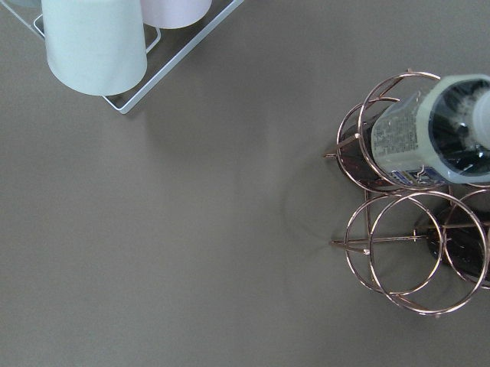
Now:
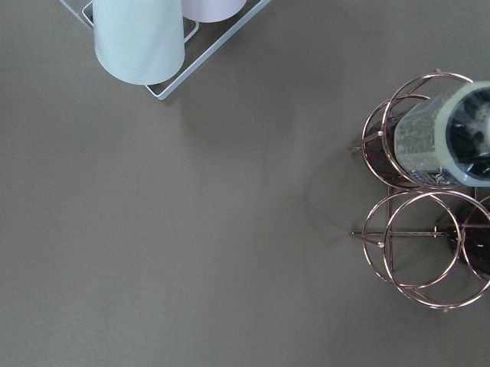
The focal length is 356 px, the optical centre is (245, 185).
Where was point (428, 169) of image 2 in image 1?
[410, 168]
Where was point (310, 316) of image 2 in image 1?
[295, 334]
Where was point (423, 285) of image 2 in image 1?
[407, 292]
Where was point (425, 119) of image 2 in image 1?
[404, 117]
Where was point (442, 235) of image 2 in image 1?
[422, 238]
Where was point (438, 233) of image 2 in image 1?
[417, 237]
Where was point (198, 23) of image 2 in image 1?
[160, 31]
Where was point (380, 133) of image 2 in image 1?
[357, 135]
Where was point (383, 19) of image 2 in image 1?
[348, 25]
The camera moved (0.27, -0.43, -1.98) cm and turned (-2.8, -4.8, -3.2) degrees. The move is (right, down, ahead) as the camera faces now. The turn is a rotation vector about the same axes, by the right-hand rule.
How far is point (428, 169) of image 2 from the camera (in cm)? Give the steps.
In image 1: (410, 168)
Lens distortion: small
With the camera's turn undone = (410, 168) rotated by (2.8, 4.8, 3.2) degrees = (450, 160)
Parallax in x = 450 - 428 = 22 px
Pixels from centre = 450 - 245 = 205 px
Depth = (focal length * move right - pixels from centre * move ahead) / parallax = (356 * 0.27 - 205 * (-1.98)) / 22 = (96.12 - (-405.9)) / 22 = 502.02 / 22 = 22.8 cm
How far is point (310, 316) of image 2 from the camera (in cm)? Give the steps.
In image 1: (295, 334)
Lens distortion: small
With the camera's turn undone = (295, 334) rotated by (2.8, 4.8, 3.2) degrees = (317, 319)
Parallax in x = 317 - 310 = 7 px, too small to triangulate
Depth by eye ≈ 38.4 cm
